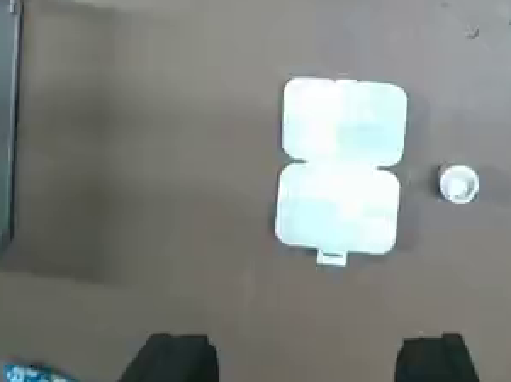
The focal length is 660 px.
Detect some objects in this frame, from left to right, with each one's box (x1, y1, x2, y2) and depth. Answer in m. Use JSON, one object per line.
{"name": "white plastic box", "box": [275, 76, 407, 267], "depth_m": 0.605}
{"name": "white bottle cap", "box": [438, 165, 479, 204], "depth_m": 0.563}

